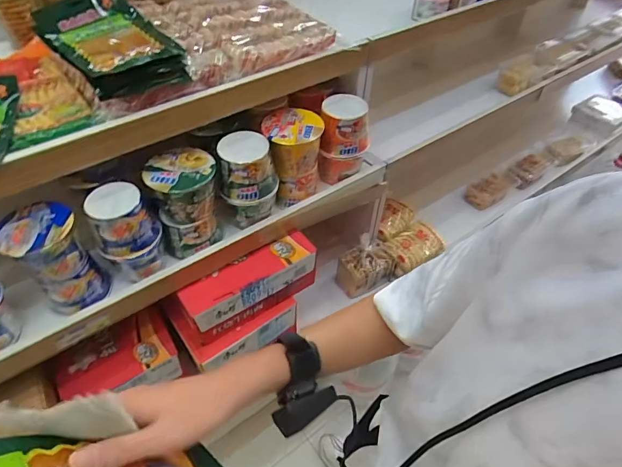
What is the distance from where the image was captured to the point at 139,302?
885 mm

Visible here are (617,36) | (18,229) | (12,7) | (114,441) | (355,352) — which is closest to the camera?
(114,441)

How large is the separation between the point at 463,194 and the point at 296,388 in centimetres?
138.8

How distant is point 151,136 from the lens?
83.8cm

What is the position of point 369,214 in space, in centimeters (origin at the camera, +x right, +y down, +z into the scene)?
(20.6, -6.8, 142.0)

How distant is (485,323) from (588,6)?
2275mm

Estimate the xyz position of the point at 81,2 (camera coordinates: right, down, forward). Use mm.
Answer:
(-483, -487, 844)

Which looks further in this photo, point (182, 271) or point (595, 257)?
point (182, 271)

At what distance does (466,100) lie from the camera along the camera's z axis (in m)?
1.335

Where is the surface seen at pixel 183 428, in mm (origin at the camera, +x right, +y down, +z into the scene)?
(-109, 166, 343)

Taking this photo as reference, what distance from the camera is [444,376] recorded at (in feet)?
1.202

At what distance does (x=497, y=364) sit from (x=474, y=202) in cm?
141.6

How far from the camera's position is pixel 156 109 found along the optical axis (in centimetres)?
78.3

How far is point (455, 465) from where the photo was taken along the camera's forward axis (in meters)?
0.320

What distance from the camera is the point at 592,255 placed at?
0.250m

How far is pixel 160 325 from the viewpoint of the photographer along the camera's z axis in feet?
3.395

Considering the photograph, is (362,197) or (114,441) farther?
(362,197)

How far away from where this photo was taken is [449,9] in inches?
42.80

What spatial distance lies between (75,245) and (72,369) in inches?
14.20

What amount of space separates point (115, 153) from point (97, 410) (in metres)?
0.633

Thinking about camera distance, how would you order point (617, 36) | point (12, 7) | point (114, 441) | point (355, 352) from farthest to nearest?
point (617, 36), point (12, 7), point (355, 352), point (114, 441)

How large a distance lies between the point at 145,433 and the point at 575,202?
36.5 centimetres

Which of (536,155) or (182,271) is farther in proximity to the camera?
(536,155)
